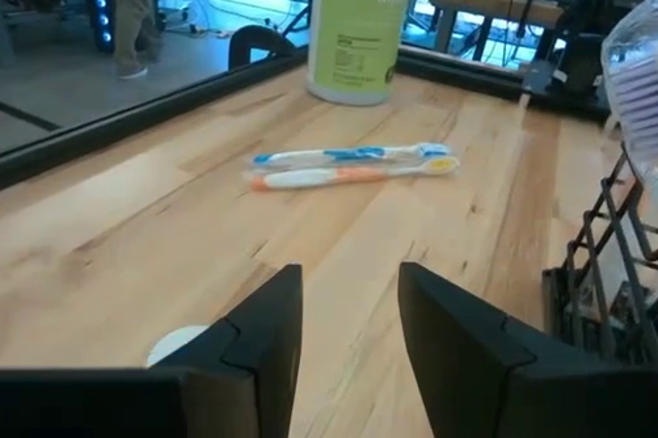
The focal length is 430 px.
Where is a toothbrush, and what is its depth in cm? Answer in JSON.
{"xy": [323, 176], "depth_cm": 34.8}
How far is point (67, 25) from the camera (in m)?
3.898
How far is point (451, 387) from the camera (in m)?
0.076
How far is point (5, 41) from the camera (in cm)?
289.6
